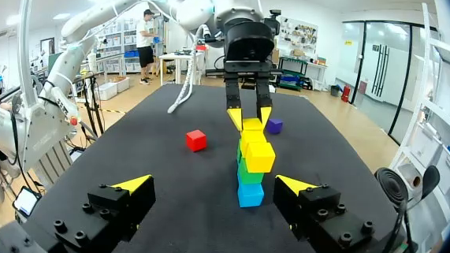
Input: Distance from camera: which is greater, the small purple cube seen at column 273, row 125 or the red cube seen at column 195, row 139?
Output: The small purple cube.
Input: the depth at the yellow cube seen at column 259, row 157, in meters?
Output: 0.196m.
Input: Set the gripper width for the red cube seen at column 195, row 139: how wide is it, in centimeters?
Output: 4.0cm.
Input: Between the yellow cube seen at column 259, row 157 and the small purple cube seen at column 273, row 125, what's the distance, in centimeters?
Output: 23.0cm.
